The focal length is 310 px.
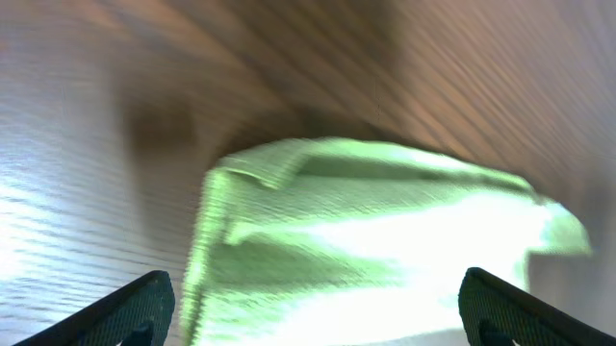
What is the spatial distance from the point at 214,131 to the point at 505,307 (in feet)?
0.427

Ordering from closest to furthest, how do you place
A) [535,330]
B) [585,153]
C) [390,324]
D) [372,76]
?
[535,330] < [372,76] < [390,324] < [585,153]

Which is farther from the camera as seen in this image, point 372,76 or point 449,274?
point 449,274

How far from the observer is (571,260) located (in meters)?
0.385

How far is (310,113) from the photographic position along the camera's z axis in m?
0.172

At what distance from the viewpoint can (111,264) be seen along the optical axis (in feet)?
0.458

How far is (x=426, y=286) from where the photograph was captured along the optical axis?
0.237 metres

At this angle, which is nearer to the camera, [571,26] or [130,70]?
[130,70]

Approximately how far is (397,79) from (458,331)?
0.238m

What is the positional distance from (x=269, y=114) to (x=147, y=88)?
2.23 inches

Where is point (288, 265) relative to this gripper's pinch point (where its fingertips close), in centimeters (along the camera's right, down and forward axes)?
(-1.1, 1.7, 7.7)

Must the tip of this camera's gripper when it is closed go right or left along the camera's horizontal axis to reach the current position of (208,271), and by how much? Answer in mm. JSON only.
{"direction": "left", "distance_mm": 50}

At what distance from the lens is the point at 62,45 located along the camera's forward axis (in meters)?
0.116

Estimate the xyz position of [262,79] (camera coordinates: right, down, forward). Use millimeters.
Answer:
(-24, -47, 155)

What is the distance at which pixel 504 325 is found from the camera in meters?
0.065

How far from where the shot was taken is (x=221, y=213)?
15.0 cm

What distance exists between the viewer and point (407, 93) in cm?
20.2

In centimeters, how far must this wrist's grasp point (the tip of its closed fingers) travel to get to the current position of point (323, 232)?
8.1

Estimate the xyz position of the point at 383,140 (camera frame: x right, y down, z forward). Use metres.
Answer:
(0.047, -0.021, 0.200)

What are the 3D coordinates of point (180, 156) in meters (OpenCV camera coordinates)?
(-0.060, -0.008, 0.145)

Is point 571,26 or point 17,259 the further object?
point 571,26

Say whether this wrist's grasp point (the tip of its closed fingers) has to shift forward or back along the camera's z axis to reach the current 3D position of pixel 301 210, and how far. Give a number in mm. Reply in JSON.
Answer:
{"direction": "forward", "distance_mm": 69}

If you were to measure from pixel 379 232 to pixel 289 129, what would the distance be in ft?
0.287

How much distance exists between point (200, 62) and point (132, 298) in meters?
0.103

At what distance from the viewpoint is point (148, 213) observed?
0.469ft

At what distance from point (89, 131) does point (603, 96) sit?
0.461m

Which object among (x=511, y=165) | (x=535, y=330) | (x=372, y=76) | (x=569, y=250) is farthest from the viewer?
(x=569, y=250)
